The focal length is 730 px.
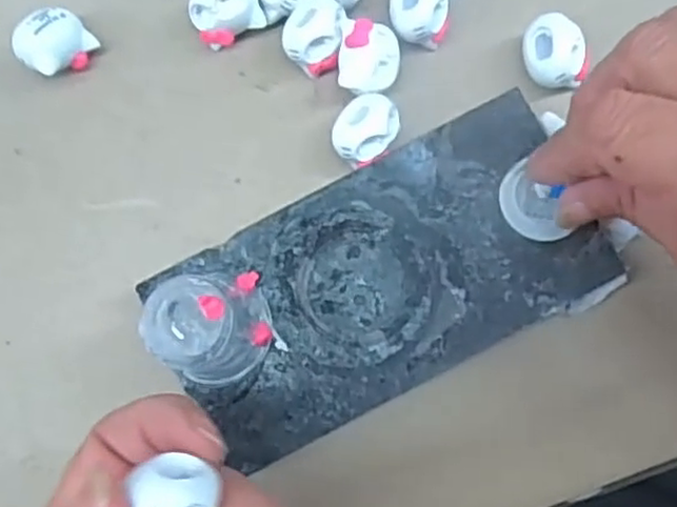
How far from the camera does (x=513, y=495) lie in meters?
0.256

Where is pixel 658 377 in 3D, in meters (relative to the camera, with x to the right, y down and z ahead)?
(0.113, 0.044, 0.258)

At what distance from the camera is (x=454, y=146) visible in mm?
250

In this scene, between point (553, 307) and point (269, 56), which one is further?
point (269, 56)

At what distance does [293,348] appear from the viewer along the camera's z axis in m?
0.241

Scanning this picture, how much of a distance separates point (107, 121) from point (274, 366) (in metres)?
0.112

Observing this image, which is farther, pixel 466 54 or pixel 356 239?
pixel 466 54

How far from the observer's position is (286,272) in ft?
0.802

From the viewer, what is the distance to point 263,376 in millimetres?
239

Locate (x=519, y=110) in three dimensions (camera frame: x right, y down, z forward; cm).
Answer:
(6.2, -4.9, 25.0)

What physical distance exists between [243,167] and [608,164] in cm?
13.6

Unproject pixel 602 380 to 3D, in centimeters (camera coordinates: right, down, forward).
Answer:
(9.4, 4.5, 25.8)

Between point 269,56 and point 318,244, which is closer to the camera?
point 318,244

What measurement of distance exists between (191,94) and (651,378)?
0.197 meters

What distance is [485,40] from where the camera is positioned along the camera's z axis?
0.279 meters

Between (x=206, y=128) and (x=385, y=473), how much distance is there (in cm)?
14.0

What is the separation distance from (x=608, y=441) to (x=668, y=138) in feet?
0.424

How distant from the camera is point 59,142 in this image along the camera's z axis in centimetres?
27.2

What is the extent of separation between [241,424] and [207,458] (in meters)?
0.066

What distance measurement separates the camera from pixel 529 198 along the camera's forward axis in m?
0.242

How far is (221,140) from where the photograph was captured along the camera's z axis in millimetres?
272
